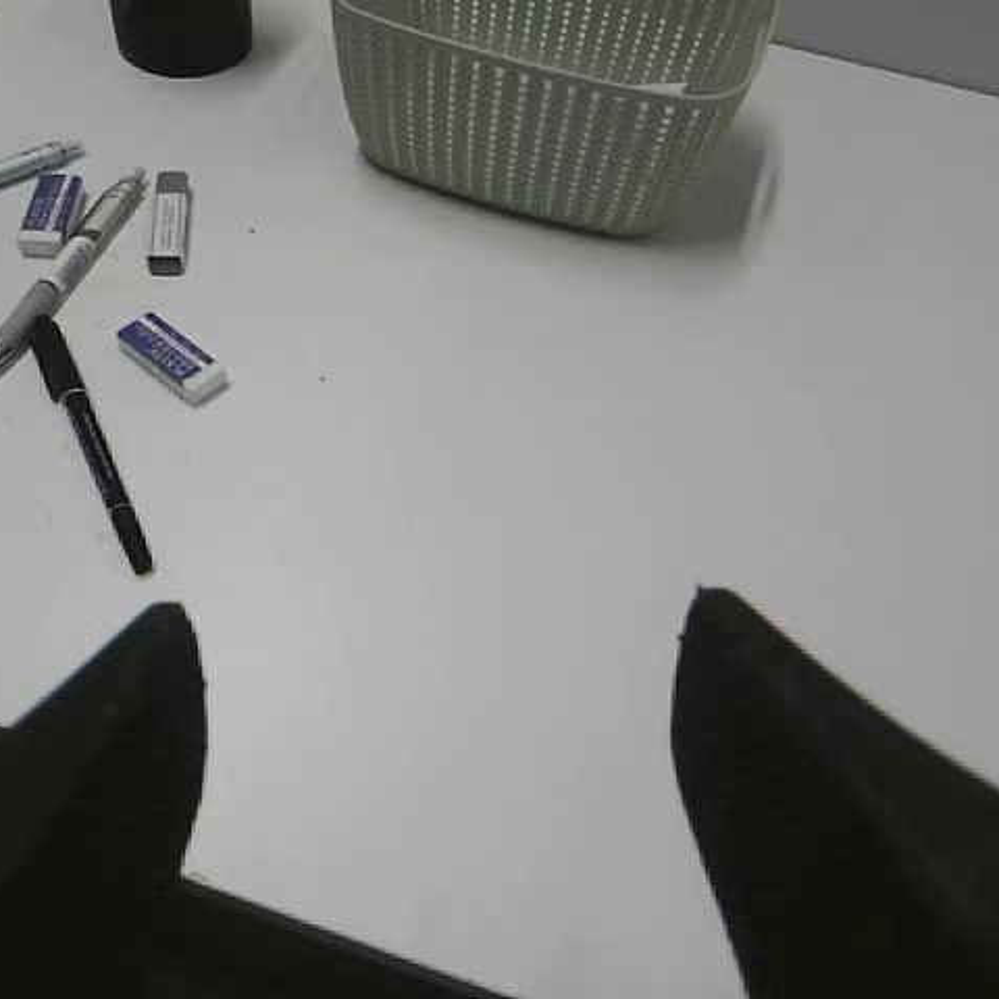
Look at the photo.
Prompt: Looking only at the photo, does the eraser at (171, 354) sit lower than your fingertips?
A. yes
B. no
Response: B

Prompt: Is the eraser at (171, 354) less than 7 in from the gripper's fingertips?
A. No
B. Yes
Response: A

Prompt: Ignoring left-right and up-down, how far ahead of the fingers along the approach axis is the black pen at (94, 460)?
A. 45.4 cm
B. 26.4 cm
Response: B

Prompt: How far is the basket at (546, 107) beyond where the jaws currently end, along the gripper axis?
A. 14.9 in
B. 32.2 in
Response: A

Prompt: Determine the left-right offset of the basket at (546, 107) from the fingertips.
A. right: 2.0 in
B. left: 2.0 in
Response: A

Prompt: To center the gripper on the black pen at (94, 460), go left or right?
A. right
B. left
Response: B

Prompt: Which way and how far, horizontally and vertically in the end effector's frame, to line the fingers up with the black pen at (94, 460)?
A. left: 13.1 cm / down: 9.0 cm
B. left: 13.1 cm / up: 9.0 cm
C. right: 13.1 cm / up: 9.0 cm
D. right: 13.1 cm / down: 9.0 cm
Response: A

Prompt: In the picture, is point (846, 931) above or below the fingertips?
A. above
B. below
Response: B

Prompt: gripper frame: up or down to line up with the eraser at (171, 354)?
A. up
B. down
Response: B

